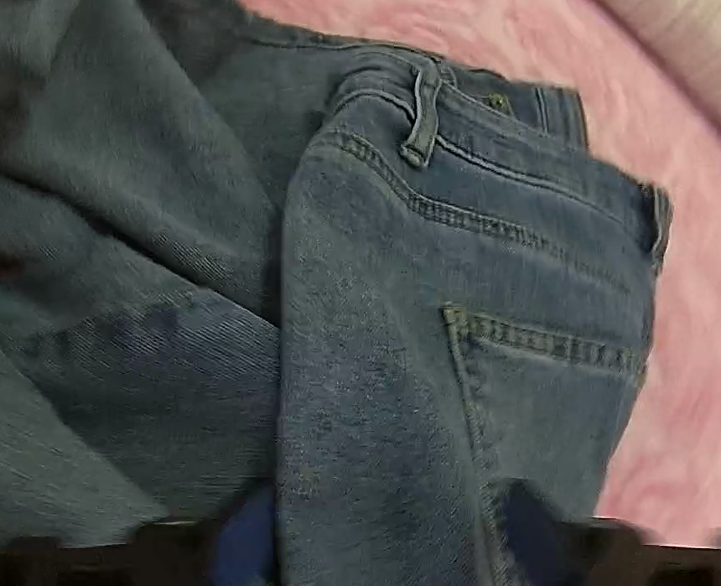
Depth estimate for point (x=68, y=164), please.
7.4 inches
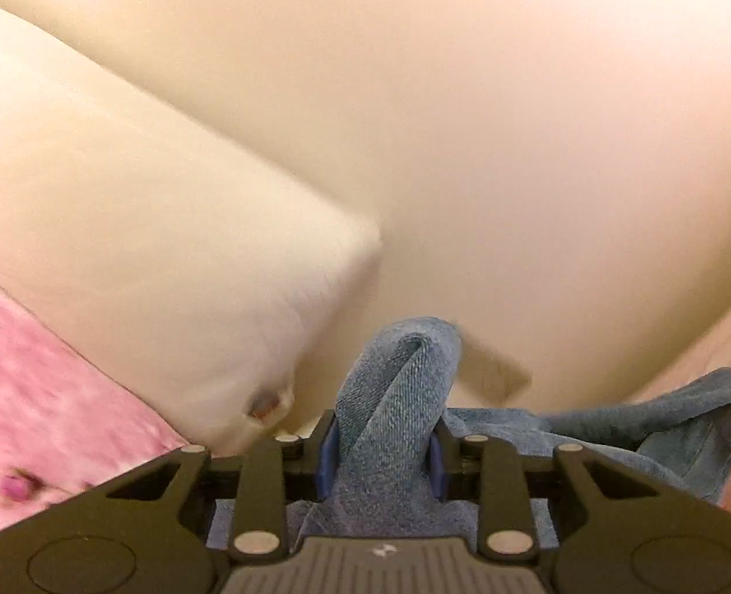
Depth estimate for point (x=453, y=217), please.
21.0 inches
